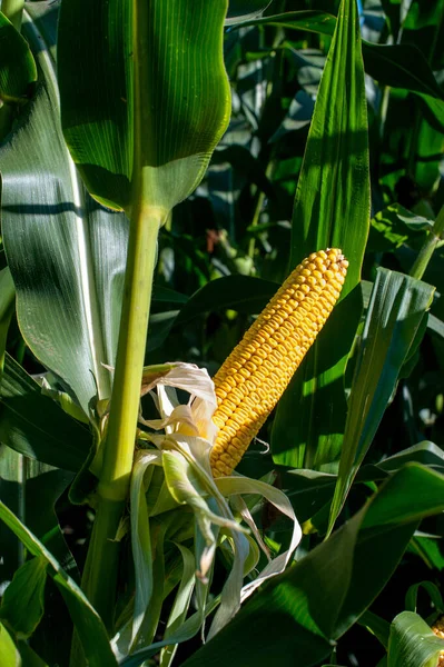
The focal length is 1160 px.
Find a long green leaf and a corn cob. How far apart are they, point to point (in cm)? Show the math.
Long green leaf: at (378, 365), depth ≈ 83.1 cm
Corn cob: at (273, 355), depth ≈ 82.8 cm
Gap in the image plane ≈ 7.6 cm
Depth gap = 83.1 - 82.8 = 0.3 cm
Straight-line distance = sqrt(gap in the image plane^2 + depth gap^2) = sqrt(7.6^2 + 0.3^2) = 7.6 cm
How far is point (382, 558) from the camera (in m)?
0.726
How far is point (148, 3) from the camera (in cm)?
71.0
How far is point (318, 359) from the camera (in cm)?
94.9
